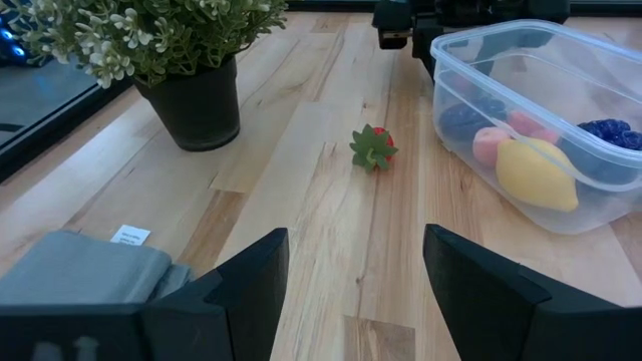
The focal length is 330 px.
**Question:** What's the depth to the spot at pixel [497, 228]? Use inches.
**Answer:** Measured from the camera, the spot at pixel [497, 228] is 9.0 in away.

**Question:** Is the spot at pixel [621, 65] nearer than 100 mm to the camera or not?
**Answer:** No

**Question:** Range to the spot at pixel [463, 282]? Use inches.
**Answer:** From the viewpoint of this photo, the spot at pixel [463, 282] is 3.1 in away.

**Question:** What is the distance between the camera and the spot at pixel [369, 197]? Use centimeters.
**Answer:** In this image, the depth of the spot at pixel [369, 197] is roughly 25.5 cm.

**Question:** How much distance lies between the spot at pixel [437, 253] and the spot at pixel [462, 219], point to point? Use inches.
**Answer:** The spot at pixel [462, 219] lies at a distance from the spot at pixel [437, 253] of about 6.1 in.

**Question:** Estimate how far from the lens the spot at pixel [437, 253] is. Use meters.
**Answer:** Seen from the camera, the spot at pixel [437, 253] lies at a depth of 0.094 m.

